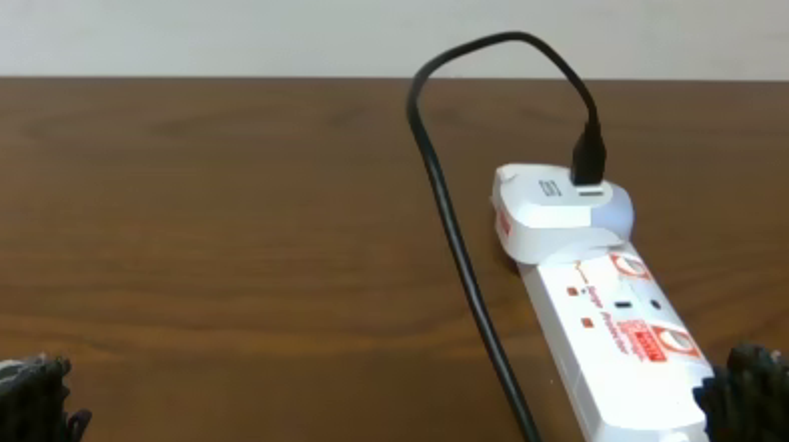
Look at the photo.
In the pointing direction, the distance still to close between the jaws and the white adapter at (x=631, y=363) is 15.8cm.
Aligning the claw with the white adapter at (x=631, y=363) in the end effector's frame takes 11.4cm right and 12.4cm down.
